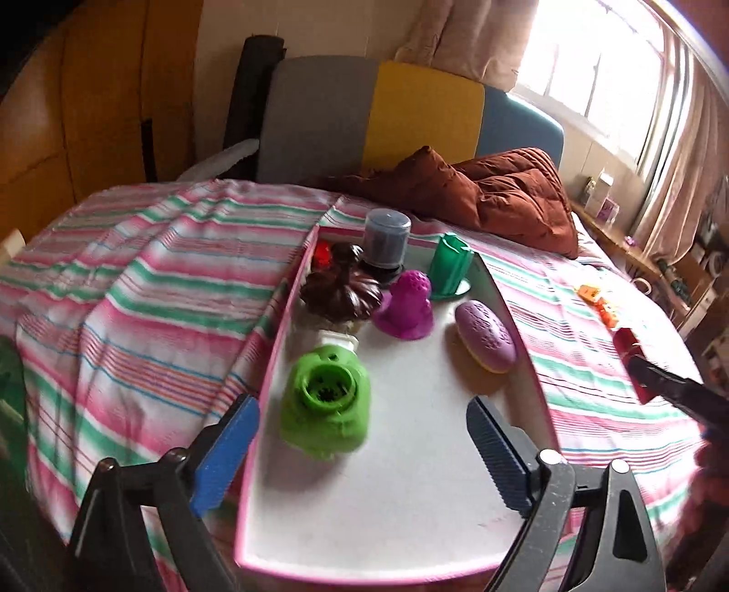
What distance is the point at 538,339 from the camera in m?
0.266

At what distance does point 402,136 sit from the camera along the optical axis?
79.1cm

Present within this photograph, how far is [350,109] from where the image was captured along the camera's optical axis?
74.8cm

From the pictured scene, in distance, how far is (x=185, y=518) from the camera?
44 millimetres

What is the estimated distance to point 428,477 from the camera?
151 mm

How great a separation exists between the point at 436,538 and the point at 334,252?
19.7 cm

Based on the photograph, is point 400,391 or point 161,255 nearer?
point 400,391

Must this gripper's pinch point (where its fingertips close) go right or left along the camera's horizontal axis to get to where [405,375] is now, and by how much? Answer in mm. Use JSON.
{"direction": "right", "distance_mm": 33}

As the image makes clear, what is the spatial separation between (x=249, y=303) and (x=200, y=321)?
4.8 cm

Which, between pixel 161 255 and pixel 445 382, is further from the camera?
pixel 161 255

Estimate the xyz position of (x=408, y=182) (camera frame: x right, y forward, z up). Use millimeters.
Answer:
(72, 386, 206)

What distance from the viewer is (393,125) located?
2.523ft

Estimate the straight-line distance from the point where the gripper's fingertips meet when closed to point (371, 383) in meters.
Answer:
0.067

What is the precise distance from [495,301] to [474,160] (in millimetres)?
582

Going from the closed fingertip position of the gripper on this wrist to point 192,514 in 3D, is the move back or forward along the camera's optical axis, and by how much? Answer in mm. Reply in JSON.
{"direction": "back", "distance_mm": 84}

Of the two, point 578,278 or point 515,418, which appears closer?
point 515,418

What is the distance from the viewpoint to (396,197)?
410mm

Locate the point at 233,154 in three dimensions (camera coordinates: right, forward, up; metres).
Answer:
(-0.398, 0.693, 0.509)

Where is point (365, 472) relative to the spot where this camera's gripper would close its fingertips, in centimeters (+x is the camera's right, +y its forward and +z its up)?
(0.2, 1.9, -5.8)

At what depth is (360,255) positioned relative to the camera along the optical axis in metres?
0.194

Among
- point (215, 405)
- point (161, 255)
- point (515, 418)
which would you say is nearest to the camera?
point (215, 405)

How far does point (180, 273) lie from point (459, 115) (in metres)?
0.958

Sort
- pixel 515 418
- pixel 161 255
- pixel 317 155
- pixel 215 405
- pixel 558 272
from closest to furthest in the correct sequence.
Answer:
pixel 215 405, pixel 515 418, pixel 161 255, pixel 558 272, pixel 317 155

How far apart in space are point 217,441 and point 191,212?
0.389 metres

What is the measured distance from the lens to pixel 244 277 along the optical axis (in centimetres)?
26.3

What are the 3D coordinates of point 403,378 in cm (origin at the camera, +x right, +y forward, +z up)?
(3.1, 20.2, -4.5)

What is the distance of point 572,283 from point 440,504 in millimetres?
451
